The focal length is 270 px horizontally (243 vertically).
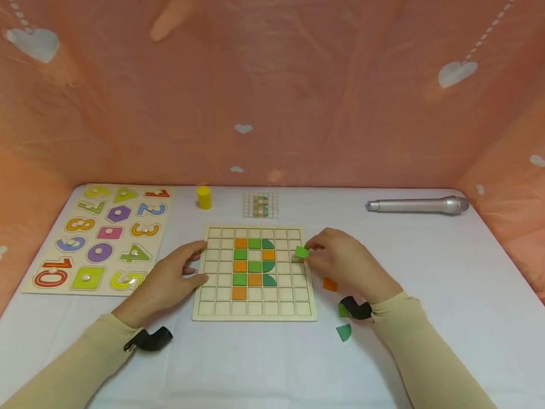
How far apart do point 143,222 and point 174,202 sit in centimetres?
8.6

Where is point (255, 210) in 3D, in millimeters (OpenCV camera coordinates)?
(-40, 15, 633)

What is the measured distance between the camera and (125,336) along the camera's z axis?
1.205 feet

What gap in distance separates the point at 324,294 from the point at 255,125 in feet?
1.23

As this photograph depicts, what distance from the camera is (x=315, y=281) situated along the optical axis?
21.10 inches

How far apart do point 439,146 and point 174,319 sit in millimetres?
643

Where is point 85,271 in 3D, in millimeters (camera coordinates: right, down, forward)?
(-350, 139, 481)

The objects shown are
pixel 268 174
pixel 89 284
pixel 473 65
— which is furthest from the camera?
pixel 268 174

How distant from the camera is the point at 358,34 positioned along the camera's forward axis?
0.36 meters

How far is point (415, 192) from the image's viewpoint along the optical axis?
721 millimetres

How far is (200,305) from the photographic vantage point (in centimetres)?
47.5

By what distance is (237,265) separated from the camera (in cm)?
53.4

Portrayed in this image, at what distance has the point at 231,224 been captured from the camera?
0.60 metres

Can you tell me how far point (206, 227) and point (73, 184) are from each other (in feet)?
1.08

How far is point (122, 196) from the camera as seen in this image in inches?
23.87

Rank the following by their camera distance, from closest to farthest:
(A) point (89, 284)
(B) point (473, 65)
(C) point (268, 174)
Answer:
(B) point (473, 65) < (A) point (89, 284) < (C) point (268, 174)

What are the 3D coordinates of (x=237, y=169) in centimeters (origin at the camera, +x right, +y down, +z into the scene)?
(-8.1, -9.0, 61.1)

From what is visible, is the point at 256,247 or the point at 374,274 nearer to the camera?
the point at 374,274

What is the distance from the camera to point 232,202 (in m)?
0.65

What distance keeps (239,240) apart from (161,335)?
0.777ft

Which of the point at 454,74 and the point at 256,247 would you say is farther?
the point at 256,247

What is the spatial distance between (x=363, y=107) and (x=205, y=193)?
1.199 ft
